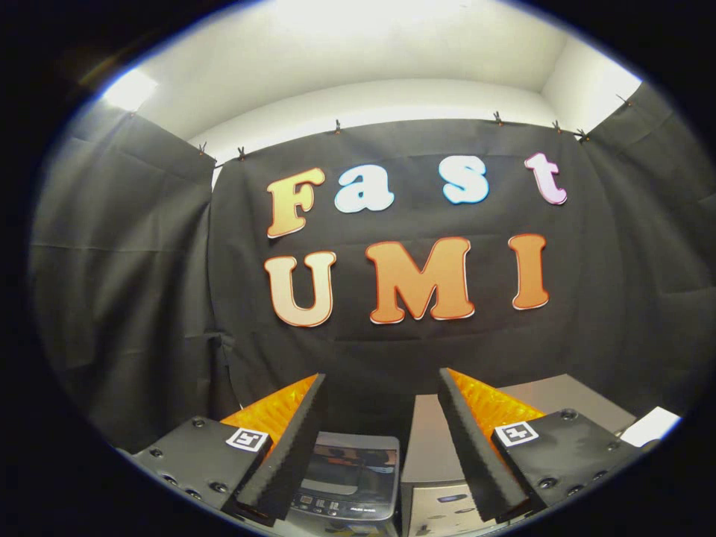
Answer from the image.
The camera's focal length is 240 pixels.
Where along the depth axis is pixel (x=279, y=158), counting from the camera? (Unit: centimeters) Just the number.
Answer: 116
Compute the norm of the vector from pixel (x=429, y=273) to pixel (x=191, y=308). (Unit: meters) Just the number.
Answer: 1.00
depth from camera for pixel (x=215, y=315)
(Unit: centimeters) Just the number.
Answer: 95
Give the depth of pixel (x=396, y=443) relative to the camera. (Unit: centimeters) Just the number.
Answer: 51
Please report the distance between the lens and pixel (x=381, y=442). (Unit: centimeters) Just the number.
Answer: 52
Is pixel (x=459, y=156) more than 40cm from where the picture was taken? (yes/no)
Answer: Yes
